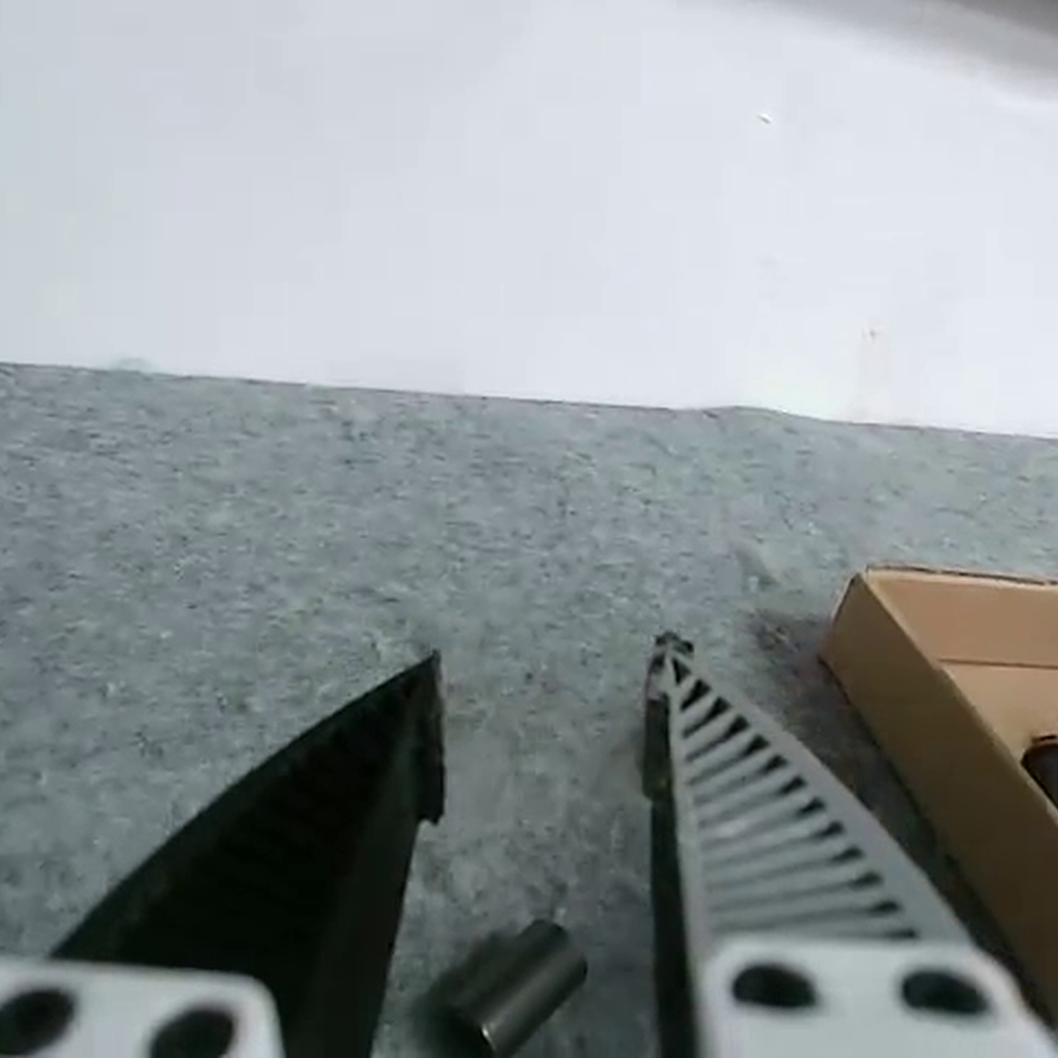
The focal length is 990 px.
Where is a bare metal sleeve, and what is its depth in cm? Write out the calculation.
Position in the image: (505, 988)
Edges: (484, 962), (543, 1021)
Apparent size = sqrt((543 - 484)^2 + (1021 - 962)^2) = 83 px
Actual size ≈ 1.8 cm
Distance = focal length * actual size / apparent size = 990 * 1.8 / 83 = 21.5 cm
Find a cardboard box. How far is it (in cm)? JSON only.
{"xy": [940, 695], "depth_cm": 30.7}
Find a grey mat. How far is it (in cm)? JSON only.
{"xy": [126, 576], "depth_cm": 32.1}
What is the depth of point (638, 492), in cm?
43.9
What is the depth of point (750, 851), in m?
0.097
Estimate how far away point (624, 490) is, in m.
0.438
